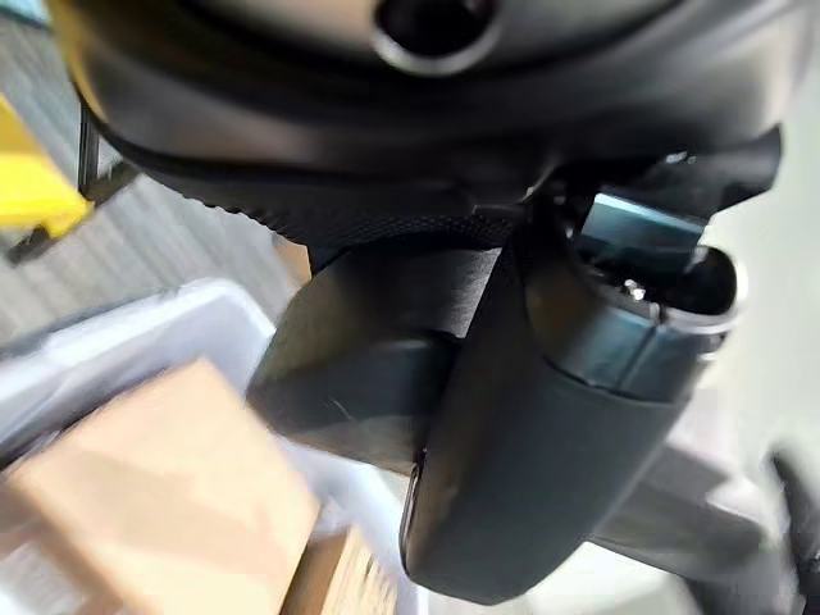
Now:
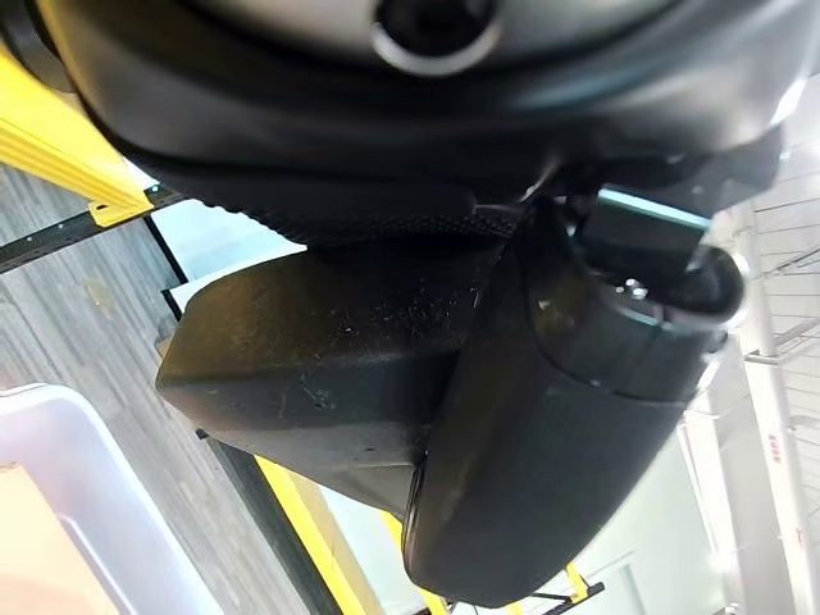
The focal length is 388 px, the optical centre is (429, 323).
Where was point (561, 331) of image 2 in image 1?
on the gripper
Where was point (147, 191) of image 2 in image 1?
hidden
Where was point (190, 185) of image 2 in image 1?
on the gripper
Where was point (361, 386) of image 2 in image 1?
moved
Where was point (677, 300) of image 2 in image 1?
on the gripper
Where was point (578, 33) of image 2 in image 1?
on the gripper
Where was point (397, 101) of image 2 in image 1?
on the gripper
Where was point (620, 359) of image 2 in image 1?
on the gripper
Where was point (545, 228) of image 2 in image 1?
on the gripper
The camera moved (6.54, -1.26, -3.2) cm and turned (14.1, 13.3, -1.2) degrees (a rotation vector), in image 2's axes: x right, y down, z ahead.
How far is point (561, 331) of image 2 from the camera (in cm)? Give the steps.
Same point in image 1: it moves with the camera, so can't triangulate
Depth by eye ≈ 5.4 cm
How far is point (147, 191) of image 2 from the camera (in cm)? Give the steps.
Same point in image 1: hidden, so can't triangulate
Depth by eye ≈ 65.0 cm
